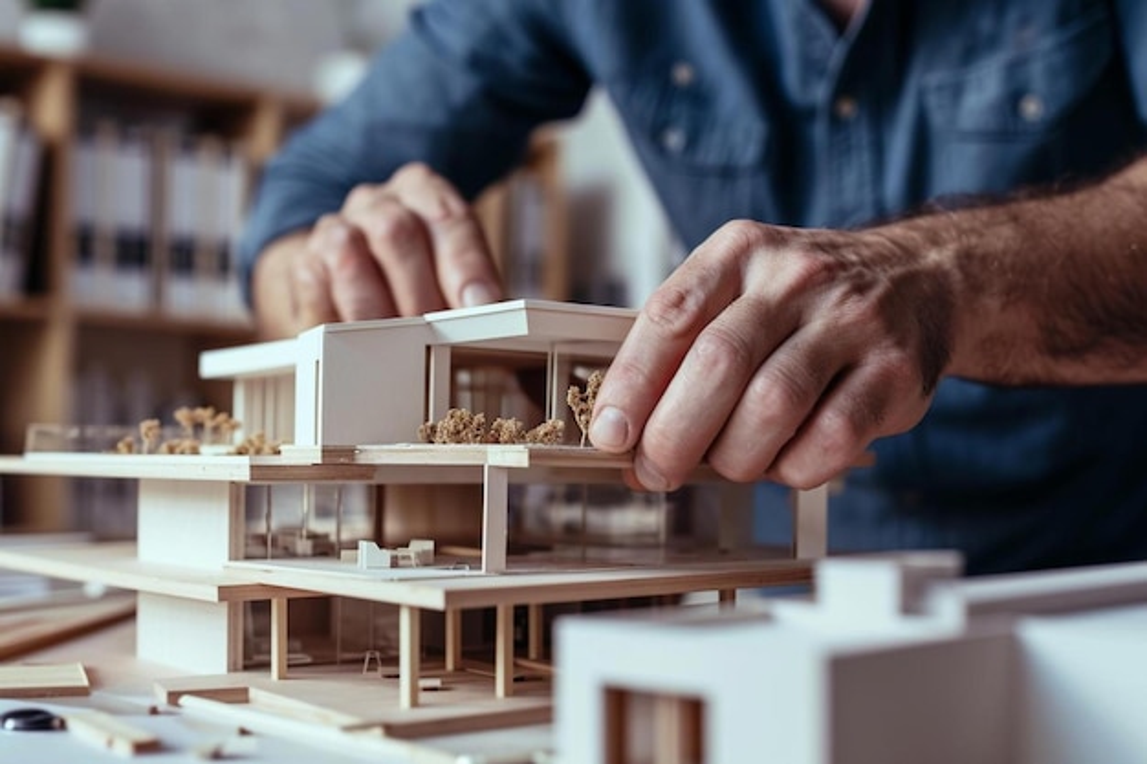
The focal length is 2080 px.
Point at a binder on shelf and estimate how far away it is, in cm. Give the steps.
Location: (204, 229)
Edges: (202, 319), (206, 136)
Size in pixels = sqrt((206 - 202)^2 + (319 - 136)^2) = 183 px
Real size: about 29.0 cm
Distance from the camera = focal length * real size / size in pixels = 2080 * 29.0 / 183 = 329.6 cm
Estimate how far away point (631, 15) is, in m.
2.05
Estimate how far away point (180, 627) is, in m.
1.48
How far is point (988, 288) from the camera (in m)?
1.47
